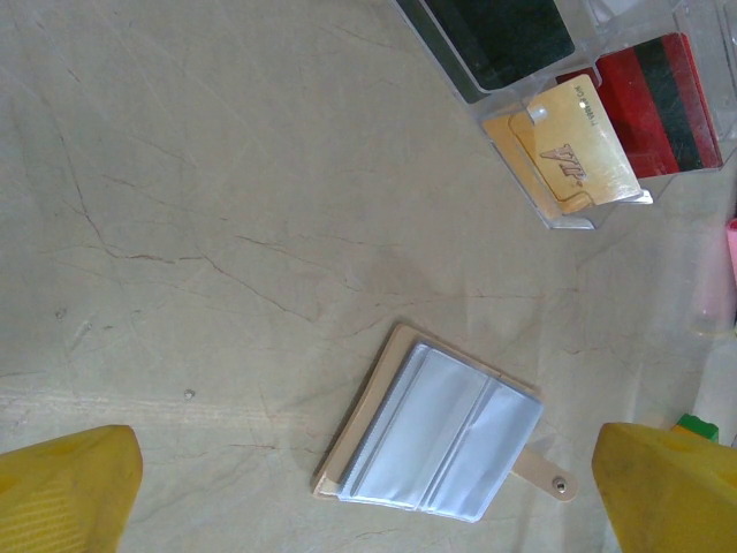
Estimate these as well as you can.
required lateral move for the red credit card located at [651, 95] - right
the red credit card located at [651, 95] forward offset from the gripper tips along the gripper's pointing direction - 16.0 centimeters
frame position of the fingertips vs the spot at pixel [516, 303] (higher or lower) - lower
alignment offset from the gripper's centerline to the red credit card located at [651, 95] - right 13.7 centimeters; up 5.7 centimeters
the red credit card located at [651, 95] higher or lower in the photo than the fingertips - higher
